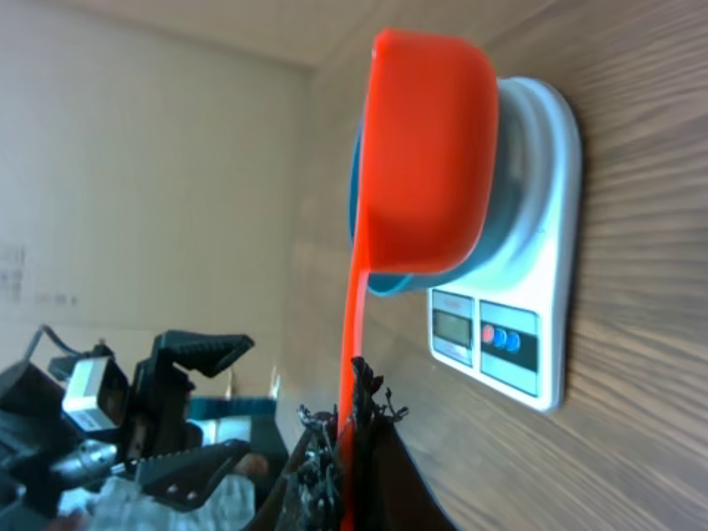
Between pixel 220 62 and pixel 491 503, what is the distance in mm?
932

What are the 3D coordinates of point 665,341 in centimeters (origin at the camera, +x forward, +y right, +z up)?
(23.4, 15.6, -3.8)

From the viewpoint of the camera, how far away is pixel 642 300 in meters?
0.248

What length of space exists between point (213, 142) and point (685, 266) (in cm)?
93.7

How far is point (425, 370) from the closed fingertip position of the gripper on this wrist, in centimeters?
38.1

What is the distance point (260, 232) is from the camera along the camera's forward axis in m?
1.082

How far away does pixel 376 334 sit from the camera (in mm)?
586

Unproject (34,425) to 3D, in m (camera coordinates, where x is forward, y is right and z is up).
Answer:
(0.392, -0.260, -0.130)

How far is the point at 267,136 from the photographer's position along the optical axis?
104.4 centimetres

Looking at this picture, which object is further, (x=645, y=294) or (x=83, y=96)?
(x=83, y=96)

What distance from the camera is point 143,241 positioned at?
99.4 cm

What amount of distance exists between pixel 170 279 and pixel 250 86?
44.1cm

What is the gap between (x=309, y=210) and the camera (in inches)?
38.65

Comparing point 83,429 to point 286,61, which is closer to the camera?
point 83,429

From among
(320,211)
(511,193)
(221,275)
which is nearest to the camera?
(511,193)

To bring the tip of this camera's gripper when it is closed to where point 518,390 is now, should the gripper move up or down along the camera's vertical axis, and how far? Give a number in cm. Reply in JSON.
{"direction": "down", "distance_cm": 4.8}

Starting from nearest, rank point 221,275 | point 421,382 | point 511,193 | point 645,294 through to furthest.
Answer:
point 645,294
point 511,193
point 421,382
point 221,275

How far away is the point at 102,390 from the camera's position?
35.0 cm

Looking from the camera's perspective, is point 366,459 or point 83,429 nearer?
point 366,459

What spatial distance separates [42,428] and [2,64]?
77.5 cm

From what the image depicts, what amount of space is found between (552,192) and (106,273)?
0.935m

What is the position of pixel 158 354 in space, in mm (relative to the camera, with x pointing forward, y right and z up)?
(423, -171, -78)

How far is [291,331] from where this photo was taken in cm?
103.5

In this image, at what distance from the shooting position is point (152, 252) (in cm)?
100.4

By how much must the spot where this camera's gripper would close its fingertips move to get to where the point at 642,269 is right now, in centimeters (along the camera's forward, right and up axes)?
(15.5, 15.1, 3.2)

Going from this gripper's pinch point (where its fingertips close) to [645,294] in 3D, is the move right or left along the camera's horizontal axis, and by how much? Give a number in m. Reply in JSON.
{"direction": "right", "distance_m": 0.151}

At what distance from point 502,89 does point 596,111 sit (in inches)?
2.31
